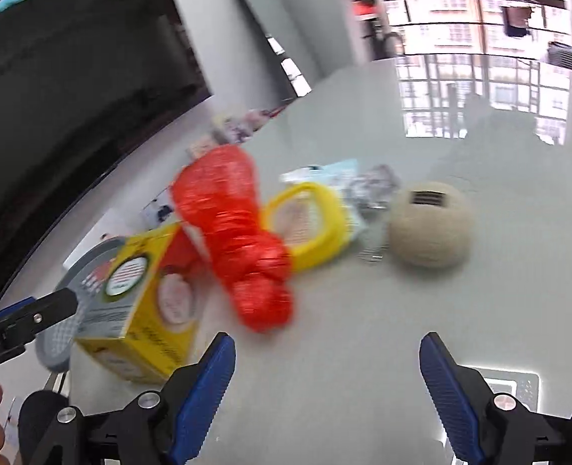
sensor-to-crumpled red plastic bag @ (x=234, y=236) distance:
21.0 centimetres
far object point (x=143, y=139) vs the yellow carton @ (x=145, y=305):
Point (x=143, y=139)
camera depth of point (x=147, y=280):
19.3 centimetres
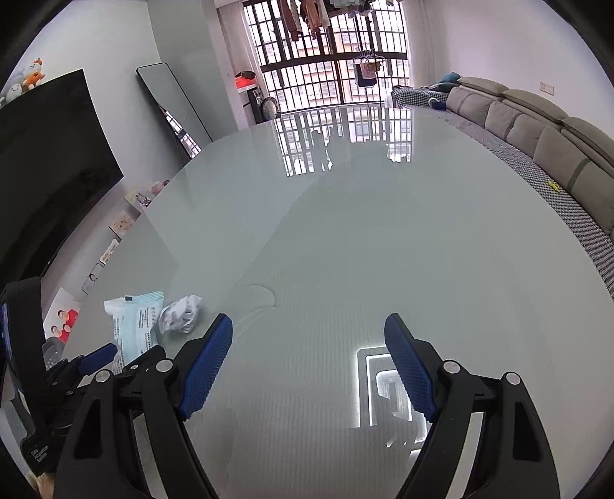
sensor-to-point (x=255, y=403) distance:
15.4 centimetres
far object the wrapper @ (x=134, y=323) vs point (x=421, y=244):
Point (x=421, y=244)
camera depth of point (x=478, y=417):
10.9 centimetres
